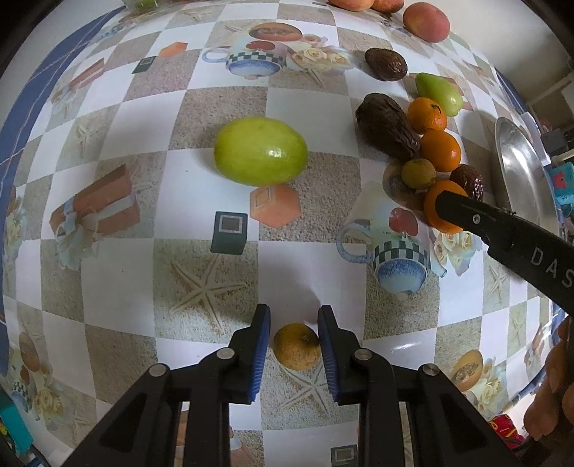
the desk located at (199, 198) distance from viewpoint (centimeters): 13.2
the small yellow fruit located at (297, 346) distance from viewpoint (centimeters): 10.4
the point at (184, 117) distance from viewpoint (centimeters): 14.1
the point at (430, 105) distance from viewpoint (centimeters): 14.0
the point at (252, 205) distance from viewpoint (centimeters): 13.5
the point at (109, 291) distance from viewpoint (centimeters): 11.4
